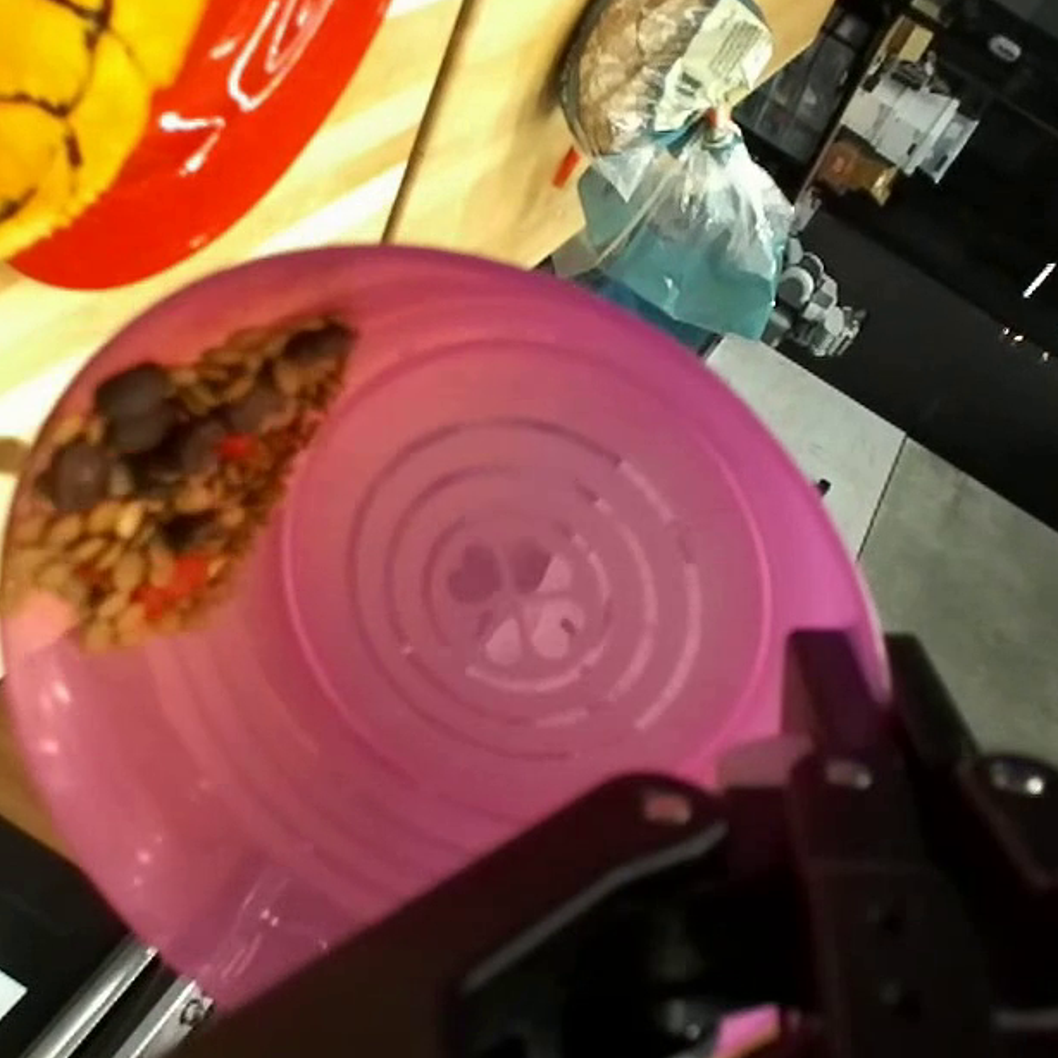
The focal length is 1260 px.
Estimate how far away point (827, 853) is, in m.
0.108
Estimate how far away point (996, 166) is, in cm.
503.8
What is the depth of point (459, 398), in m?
0.186
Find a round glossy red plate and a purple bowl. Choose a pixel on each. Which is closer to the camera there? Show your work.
Round glossy red plate: at (297, 6), depth ≈ 48.8 cm
Purple bowl: at (541, 562), depth ≈ 18.8 cm
Depths: 18.8 < 48.8
Closer: purple bowl
